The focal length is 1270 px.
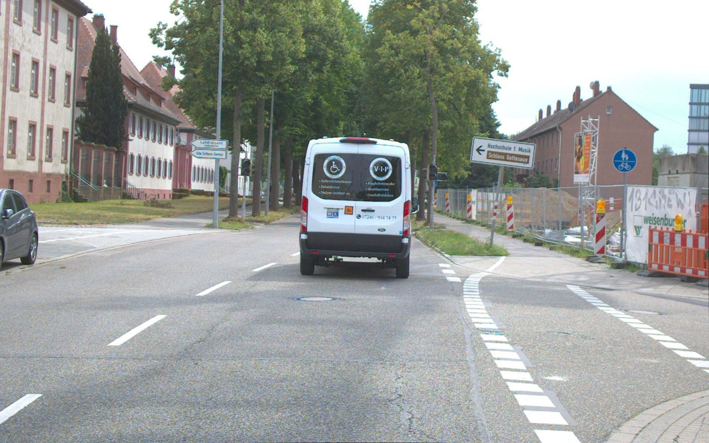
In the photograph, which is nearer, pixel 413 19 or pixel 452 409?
pixel 452 409

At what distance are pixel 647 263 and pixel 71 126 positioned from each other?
49.6 meters

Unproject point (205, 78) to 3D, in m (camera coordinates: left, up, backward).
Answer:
(6.15, 5.75, -52.88)

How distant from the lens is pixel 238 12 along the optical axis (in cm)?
5057

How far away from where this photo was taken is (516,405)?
9.12 m

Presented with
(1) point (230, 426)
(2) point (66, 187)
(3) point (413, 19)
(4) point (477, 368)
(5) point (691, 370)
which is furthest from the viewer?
(2) point (66, 187)

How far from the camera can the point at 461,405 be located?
30.0ft

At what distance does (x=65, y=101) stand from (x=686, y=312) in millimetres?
56860

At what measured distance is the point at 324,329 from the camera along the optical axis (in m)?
13.9

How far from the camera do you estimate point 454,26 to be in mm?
60641

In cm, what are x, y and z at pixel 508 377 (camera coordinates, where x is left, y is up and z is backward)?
(-131, -134, -1059)

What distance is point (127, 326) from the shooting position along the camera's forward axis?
13.9 meters

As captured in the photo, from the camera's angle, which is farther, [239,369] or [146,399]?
[239,369]

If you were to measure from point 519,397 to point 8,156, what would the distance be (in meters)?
54.3

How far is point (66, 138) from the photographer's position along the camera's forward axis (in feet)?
235

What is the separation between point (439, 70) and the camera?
59.9 m

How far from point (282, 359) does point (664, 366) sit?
144 inches

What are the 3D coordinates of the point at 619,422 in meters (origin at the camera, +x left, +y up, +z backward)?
(-1.86, -1.42, -8.81)

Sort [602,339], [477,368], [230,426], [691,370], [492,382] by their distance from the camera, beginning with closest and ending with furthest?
[230,426]
[492,382]
[477,368]
[691,370]
[602,339]

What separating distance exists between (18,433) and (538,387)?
4.25m

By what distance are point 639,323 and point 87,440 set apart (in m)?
10.2

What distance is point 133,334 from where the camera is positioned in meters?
13.1

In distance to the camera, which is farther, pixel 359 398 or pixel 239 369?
pixel 239 369
